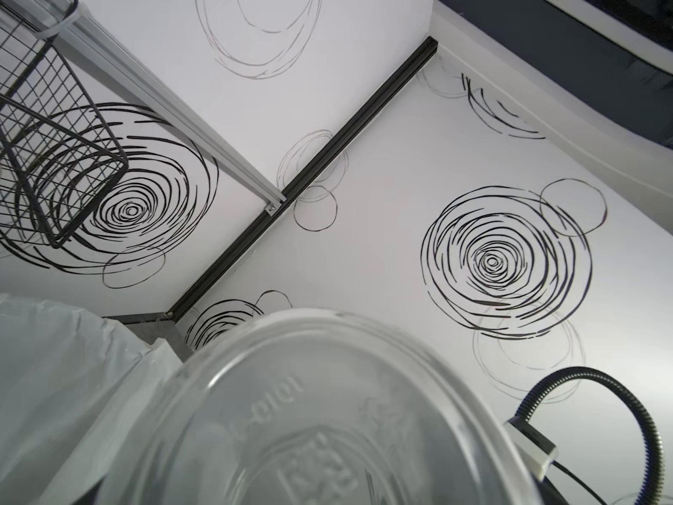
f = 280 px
**The spot at <528, 381> vs the spot at <97, 461>, which is nearer the lens?**
spot at <97, 461>

**The spot at <300, 211> vs the spot at <208, 200>, which is nearer the lens?**
spot at <208, 200>

**The spot at <129, 278> vs the spot at <372, 220>, which is nearer the lens?**
spot at <129, 278>

**How far is the spot at <592, 187> from where the picture was taken (m)? Number only.**
0.628

